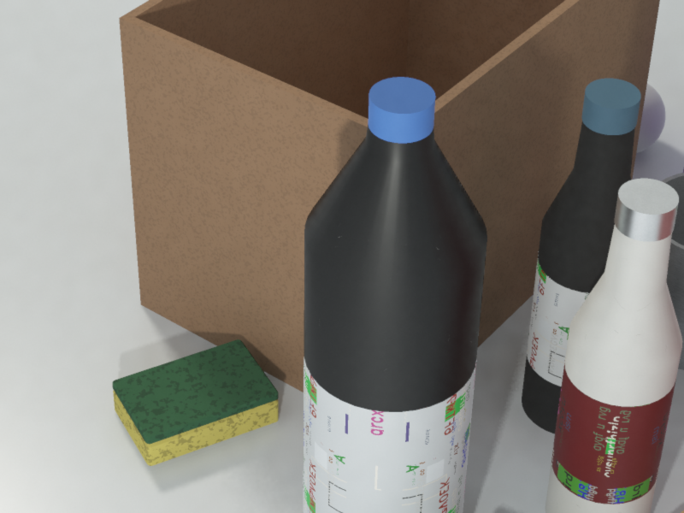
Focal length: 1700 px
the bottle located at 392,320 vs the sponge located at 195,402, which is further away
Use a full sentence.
Between the bottle located at 392,320 and the sponge located at 195,402, the object deeper in the scene is the sponge.
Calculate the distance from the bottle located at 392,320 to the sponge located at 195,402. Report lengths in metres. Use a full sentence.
In the real scene, the bottle located at 392,320 and the sponge located at 195,402 are separated by 0.259 m, point to point.
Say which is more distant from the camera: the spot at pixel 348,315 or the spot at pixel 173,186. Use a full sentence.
From the camera's viewpoint, the farther of the spot at pixel 348,315 and the spot at pixel 173,186 is the spot at pixel 173,186.
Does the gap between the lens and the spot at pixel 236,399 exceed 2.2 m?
no
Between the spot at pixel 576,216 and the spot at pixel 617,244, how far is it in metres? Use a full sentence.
The direct distance between the spot at pixel 617,244 and the spot at pixel 576,216 works out to 0.094 m.
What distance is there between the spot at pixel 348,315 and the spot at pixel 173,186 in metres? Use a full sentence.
The straight-line distance between the spot at pixel 348,315 and the spot at pixel 173,186 is 0.271 m.
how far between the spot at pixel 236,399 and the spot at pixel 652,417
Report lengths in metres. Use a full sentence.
A string stretched from the spot at pixel 236,399 to the spot at pixel 652,417 would measure 0.257 m.
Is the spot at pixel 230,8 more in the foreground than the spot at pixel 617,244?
no
